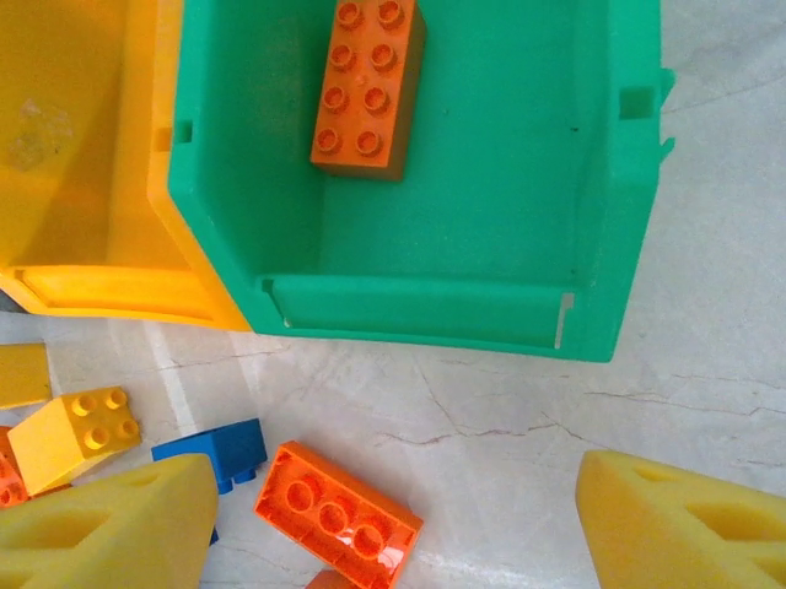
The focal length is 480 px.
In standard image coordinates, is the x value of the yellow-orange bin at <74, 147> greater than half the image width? no
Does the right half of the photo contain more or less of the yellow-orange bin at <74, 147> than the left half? less
